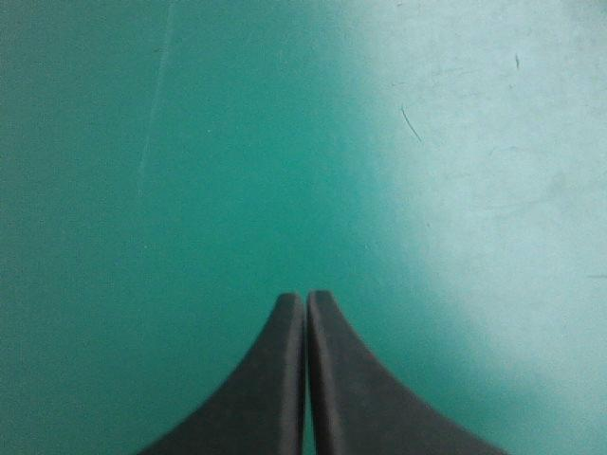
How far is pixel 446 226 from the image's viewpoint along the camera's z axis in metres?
0.20

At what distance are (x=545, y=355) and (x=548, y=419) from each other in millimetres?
23

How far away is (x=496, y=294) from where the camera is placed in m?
0.19

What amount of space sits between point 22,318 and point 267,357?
0.715 ft

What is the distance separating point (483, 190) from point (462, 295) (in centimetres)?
4.5

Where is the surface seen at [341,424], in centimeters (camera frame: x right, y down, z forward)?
(0.6, 3.0, 6.5)

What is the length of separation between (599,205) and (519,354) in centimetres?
6.7

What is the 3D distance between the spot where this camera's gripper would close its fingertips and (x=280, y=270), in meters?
0.10

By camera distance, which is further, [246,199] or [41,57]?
[41,57]

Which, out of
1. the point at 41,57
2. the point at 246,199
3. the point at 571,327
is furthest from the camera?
the point at 41,57

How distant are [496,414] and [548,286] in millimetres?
53

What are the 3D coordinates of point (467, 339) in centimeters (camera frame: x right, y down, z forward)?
(6.7, 5.4, 18.9)

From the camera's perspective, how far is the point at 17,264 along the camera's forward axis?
258 mm

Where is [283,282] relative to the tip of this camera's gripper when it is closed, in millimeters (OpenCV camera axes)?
(-9, 4, 95)

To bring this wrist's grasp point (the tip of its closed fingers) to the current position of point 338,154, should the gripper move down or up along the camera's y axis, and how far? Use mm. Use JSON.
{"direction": "up", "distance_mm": 55}

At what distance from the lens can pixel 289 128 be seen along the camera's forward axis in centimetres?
23.2

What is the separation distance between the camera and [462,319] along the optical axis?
19.1 centimetres

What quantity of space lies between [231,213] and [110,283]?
0.239 ft

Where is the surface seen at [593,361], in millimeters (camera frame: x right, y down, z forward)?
(109, 59, 176)

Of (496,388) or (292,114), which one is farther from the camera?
(292,114)

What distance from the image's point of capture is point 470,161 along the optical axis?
8.03 inches

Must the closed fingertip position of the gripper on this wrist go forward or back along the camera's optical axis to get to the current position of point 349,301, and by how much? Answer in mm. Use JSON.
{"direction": "forward", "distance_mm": 85}

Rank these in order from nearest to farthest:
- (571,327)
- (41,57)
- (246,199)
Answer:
(571,327) → (246,199) → (41,57)

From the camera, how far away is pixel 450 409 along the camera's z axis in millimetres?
185

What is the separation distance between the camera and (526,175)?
0.20 metres

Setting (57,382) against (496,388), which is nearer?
(496,388)

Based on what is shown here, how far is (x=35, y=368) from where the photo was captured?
24.1cm
